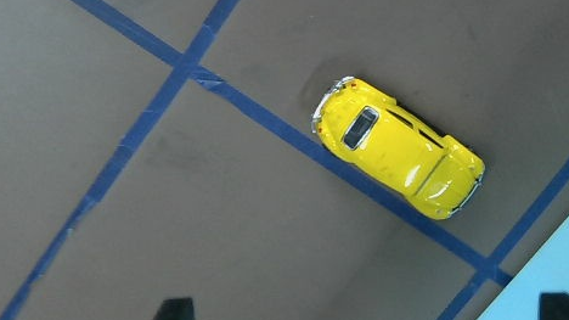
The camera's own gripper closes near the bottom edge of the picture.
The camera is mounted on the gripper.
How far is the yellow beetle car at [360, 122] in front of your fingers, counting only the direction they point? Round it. 16 cm
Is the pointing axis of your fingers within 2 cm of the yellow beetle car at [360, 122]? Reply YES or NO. NO
